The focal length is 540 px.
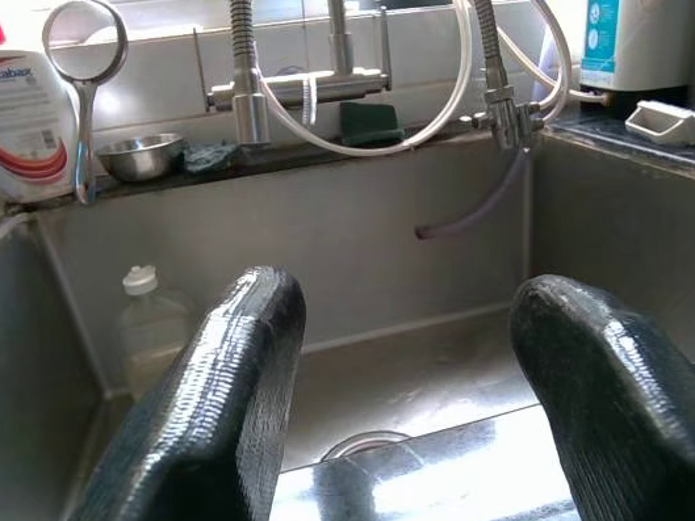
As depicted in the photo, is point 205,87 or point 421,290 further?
point 421,290

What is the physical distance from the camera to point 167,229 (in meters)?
0.550

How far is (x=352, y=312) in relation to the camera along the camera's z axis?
0.629 metres

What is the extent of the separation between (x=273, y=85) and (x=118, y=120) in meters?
0.164

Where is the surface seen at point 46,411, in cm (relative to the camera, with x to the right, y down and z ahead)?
(-25.5, 12.8, 45.7)

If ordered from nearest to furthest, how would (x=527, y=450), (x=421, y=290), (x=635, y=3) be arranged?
1. (x=527, y=450)
2. (x=635, y=3)
3. (x=421, y=290)

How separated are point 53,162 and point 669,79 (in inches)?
23.73

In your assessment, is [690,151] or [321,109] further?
[321,109]

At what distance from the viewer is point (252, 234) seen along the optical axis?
1.872ft

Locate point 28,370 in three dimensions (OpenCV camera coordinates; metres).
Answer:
(-0.262, 0.091, 0.444)

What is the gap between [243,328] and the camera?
7.2 cm

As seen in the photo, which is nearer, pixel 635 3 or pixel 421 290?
pixel 635 3

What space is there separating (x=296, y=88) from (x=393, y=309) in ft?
0.906

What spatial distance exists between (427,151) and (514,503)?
47.6 cm

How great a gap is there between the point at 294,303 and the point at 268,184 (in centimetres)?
47.4

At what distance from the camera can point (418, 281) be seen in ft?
2.065

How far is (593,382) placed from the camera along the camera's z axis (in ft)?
0.231

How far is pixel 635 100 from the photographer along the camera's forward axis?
531 millimetres

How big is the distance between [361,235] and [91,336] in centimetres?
30.8

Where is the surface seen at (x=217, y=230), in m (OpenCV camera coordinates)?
(-0.136, -0.032, 0.561)

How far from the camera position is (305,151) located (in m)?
0.550

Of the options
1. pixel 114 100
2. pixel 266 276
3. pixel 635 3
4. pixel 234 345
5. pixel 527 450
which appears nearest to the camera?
pixel 234 345

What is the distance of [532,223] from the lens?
611 mm
